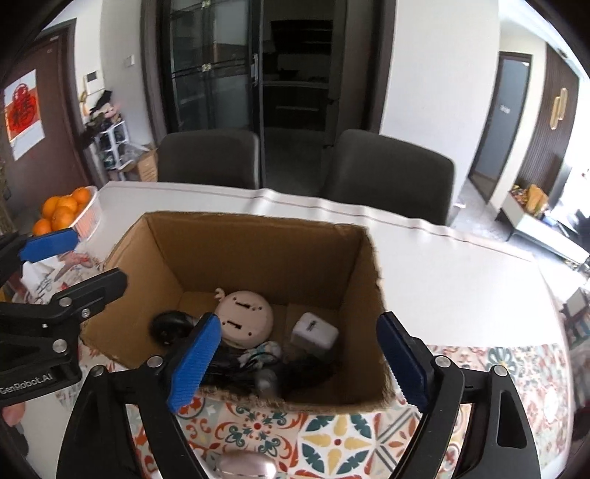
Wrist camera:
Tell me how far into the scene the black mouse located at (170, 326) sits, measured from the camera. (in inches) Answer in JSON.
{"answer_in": 8.7}

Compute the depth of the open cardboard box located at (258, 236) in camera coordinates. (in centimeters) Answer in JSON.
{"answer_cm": 21.6}

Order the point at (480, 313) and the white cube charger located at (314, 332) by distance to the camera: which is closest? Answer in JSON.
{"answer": "white cube charger located at (314, 332)"}

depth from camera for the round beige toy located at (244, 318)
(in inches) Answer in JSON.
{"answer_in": 10.0}

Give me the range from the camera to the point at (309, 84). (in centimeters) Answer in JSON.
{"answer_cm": 238.0}

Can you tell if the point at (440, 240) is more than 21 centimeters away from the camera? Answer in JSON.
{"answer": true}

